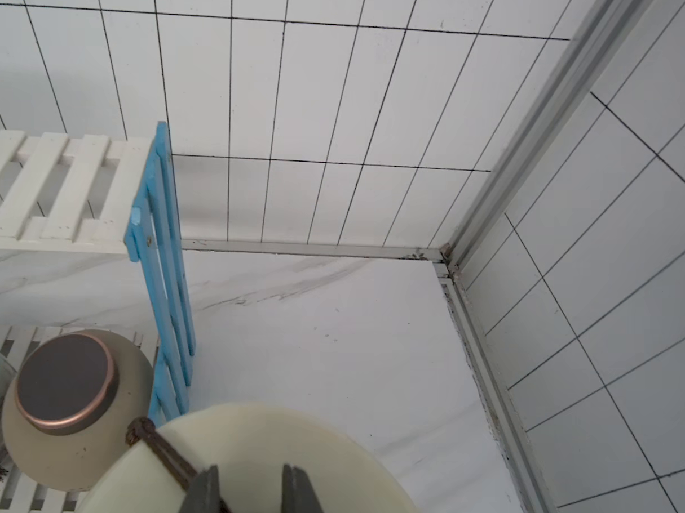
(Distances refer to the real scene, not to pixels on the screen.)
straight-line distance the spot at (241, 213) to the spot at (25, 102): 31 cm
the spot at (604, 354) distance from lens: 47 cm
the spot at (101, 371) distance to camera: 25 cm
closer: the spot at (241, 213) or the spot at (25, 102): The spot at (25, 102)
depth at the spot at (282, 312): 52 cm
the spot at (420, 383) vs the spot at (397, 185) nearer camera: The spot at (420, 383)
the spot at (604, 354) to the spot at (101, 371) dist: 49 cm
